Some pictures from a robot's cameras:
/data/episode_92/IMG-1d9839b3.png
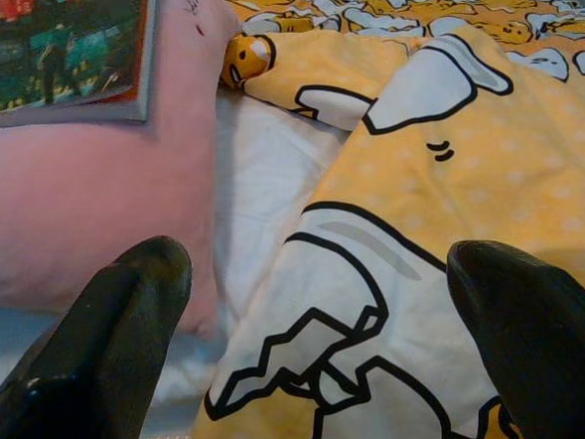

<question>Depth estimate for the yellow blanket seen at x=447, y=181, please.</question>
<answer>about 0.281 meters</answer>
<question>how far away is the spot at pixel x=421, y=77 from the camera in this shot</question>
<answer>about 0.335 meters</answer>
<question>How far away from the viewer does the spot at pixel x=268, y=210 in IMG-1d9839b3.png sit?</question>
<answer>about 0.306 meters</answer>
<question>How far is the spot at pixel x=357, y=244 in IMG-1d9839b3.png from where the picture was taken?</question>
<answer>about 0.261 meters</answer>
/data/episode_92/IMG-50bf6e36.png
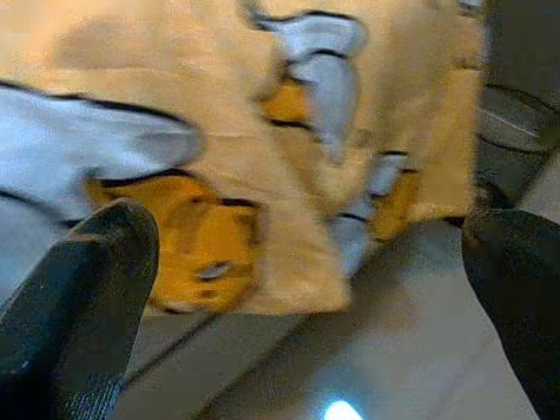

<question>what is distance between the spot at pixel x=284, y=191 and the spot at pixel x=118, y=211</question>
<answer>about 0.275 meters</answer>
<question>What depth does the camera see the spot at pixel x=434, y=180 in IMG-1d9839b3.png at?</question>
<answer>about 0.281 meters</answer>
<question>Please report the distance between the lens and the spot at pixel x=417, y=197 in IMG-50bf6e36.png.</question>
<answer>about 0.750 meters</answer>
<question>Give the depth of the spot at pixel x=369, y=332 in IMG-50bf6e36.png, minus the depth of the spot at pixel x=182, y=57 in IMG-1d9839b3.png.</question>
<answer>0.597 meters</answer>
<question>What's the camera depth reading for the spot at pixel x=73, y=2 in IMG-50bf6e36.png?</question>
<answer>about 0.307 meters</answer>
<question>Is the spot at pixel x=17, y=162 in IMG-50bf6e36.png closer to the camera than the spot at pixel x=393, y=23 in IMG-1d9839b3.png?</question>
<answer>yes</answer>
